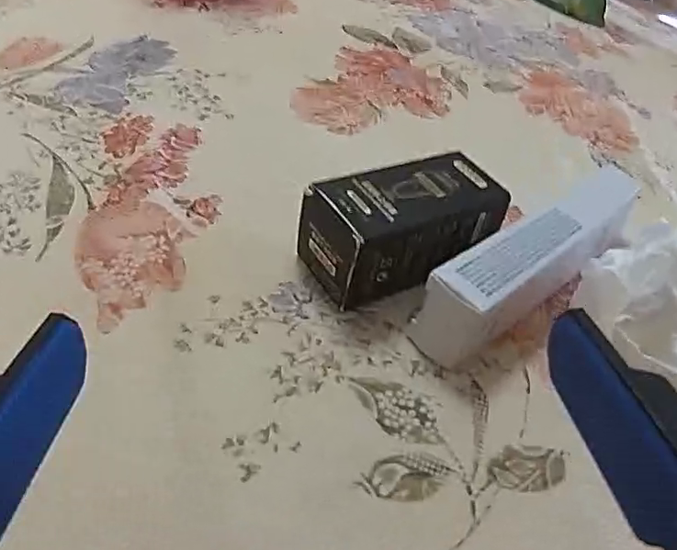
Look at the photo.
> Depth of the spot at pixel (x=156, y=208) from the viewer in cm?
about 24.6 cm
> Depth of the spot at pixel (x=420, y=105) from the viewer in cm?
about 37.3 cm
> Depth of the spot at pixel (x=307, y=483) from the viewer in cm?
about 17.0 cm
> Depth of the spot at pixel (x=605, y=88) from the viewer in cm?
about 47.6 cm
